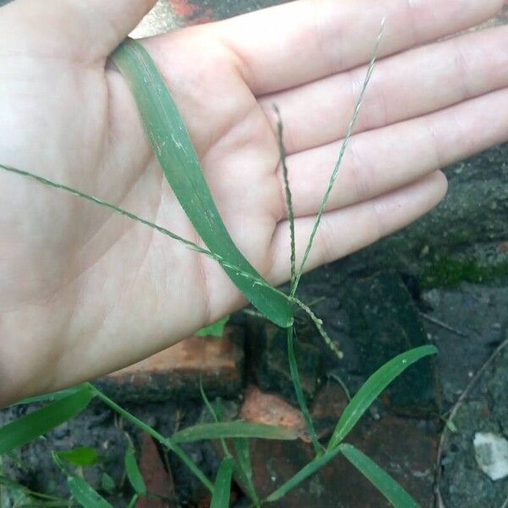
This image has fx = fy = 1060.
> Could you tell me how far apart the thin stalk at <339, 159> and the twig at <443, 325> really are in cm?
21.8 centimeters.
> Could you tell me how far apart point <345, 172> and point <138, 8> really are in cm?
13.2 centimeters.
> Could you tell me how far apart point <274, 56> and point <262, 177> really are in cm?
5.9 centimeters.
> Looking at this photo, what's the depth of the twig at <443, 325> in cm?
58.5 centimeters.
> Which object lies further away from the lens, the thin stalk at <339, 159> or point <274, 56>?
Point <274, 56>.
